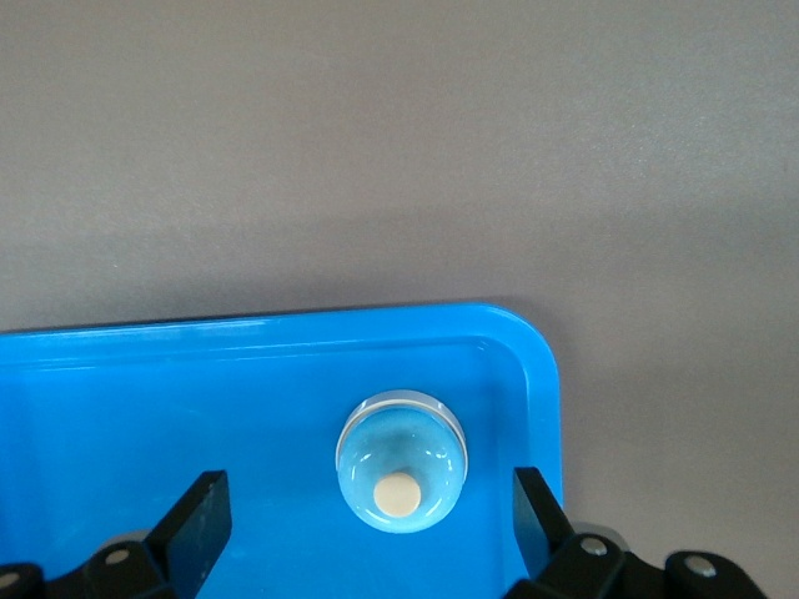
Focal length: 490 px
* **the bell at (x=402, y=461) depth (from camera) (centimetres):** 21
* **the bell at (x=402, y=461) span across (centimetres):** 6
